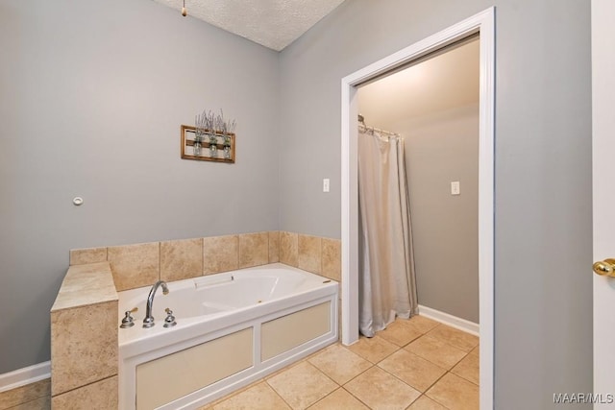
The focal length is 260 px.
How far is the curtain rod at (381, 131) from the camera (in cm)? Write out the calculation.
Endpoints: (358, 125), (400, 138)
Actual size ≈ 39.4 cm
Size in the image = √((400 - 358)² + (138 - 125)²) = 44 px
Distance from the camera = focal length · actual size / size in the image = 260 · 39.4 / 44 = 232.8 cm
